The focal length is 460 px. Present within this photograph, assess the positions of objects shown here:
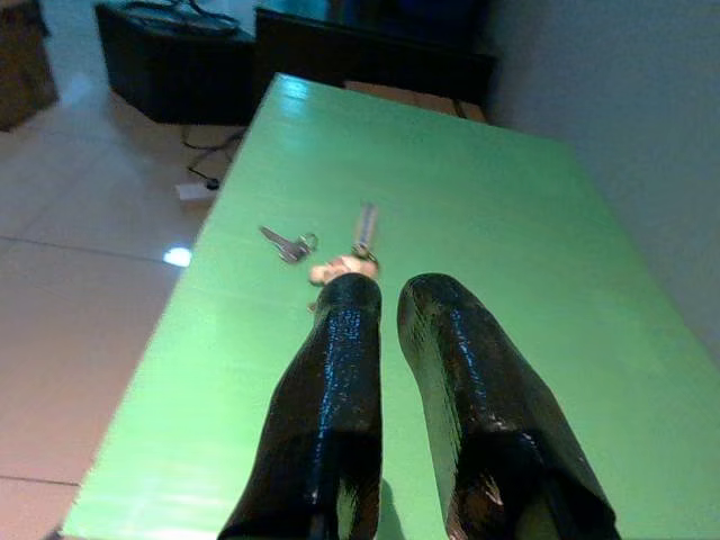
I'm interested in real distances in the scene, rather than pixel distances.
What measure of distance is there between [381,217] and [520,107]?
53.8 cm

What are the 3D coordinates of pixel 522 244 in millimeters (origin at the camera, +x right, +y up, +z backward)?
(167, 23, -464)

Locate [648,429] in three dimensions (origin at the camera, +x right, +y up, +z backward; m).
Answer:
(0.207, -0.116, -0.323)

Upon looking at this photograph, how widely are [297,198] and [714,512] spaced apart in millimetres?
390

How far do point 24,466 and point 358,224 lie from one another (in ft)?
2.15

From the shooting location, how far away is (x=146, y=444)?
245mm

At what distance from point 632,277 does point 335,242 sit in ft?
1.02

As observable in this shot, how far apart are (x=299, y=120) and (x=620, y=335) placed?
0.42 m

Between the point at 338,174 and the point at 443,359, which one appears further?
the point at 338,174

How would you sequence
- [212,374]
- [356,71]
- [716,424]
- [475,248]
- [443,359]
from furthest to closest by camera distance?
[356,71] → [475,248] → [716,424] → [212,374] → [443,359]

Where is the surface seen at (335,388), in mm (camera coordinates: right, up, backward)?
(-3, -17, -62)

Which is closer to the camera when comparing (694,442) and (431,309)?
(431,309)

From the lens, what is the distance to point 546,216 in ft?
1.70

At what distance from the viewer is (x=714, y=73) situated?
43.9 cm

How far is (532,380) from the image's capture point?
0.220 ft

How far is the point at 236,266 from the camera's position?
35.7 cm

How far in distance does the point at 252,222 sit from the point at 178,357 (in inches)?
5.87

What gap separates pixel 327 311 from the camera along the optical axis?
83 millimetres

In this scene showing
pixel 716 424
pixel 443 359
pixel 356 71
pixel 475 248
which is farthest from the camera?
pixel 356 71

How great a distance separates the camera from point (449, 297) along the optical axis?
83 millimetres

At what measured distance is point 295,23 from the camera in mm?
909

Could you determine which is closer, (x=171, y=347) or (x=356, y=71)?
(x=171, y=347)

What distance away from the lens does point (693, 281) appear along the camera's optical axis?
42.6 cm
